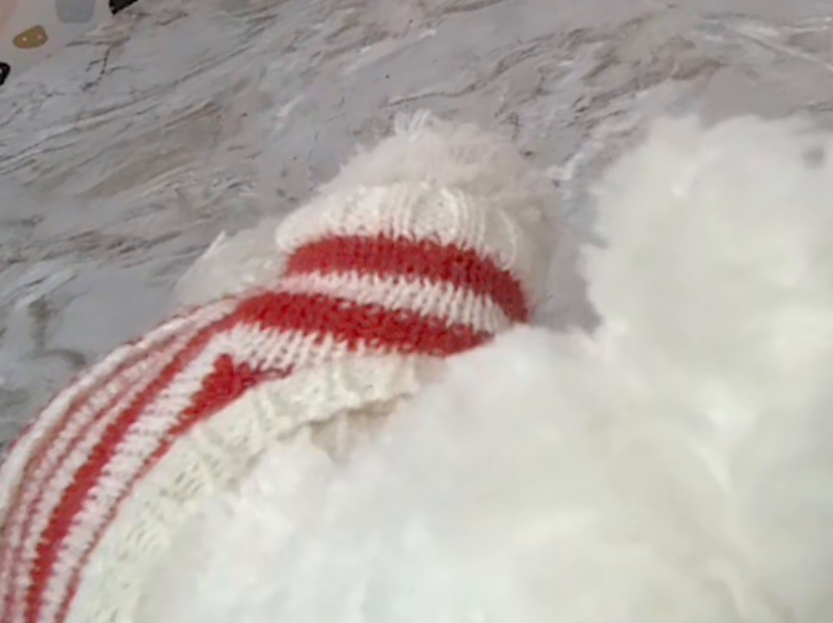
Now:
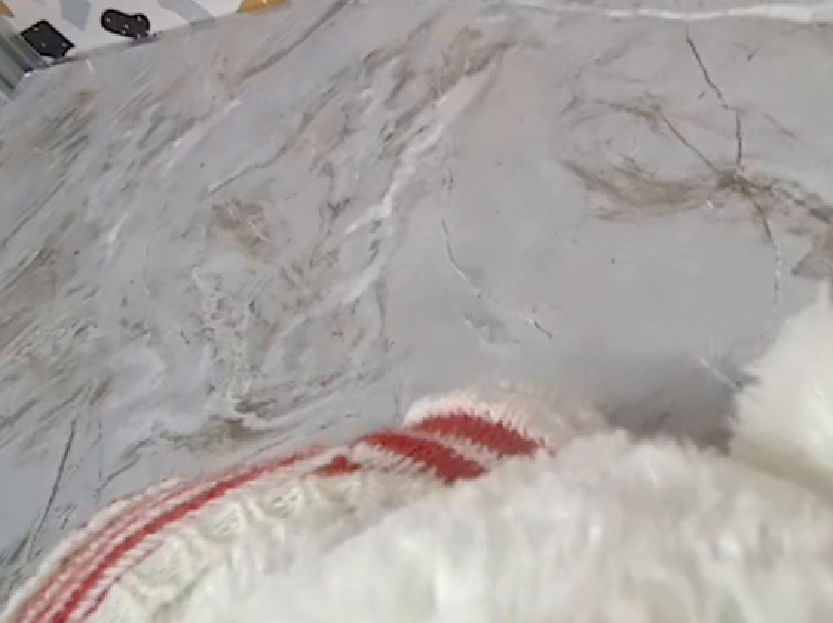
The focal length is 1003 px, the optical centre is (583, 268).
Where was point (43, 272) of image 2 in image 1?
[207, 122]
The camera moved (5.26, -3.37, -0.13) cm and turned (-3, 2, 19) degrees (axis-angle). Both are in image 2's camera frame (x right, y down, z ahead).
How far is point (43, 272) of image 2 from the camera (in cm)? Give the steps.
Same point in image 1: (207, 122)
Lens distortion: small, but non-square pixels can throw off triangulation
Depth by eye ≈ 58.7 cm
